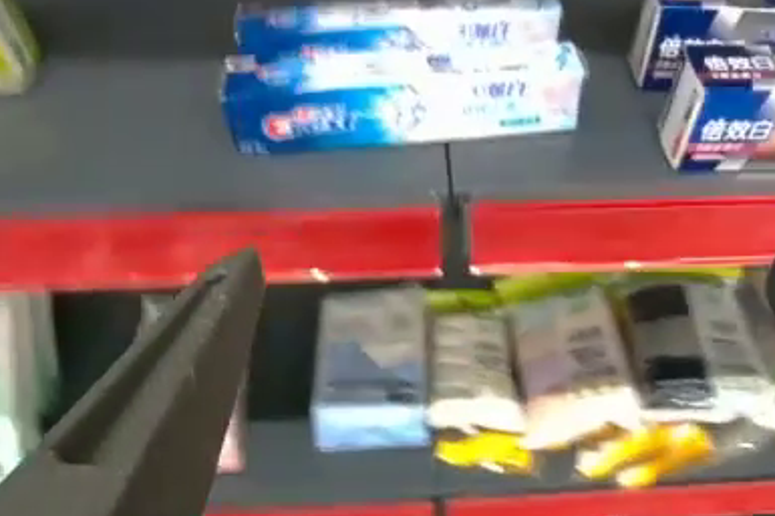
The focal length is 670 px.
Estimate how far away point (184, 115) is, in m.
0.396
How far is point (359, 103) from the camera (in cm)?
36.0
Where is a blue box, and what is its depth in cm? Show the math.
Location: (375, 97)
Edge pixels: (224, 106), (578, 90)
Apparent size = sqrt((578 - 224)^2 + (106 - 90)^2) = 354 px
Real size: about 19.3 cm
Distance from the camera = focal length * real size / apparent size = 670 * 19.3 / 354 = 36.5 cm
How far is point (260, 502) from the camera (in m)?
0.672
